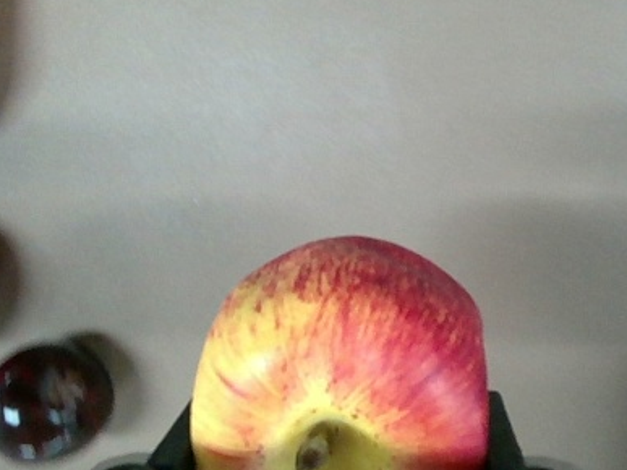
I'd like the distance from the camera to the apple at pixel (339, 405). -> 11.7 cm
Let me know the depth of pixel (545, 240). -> 29.6 cm
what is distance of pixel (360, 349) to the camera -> 11.6 cm
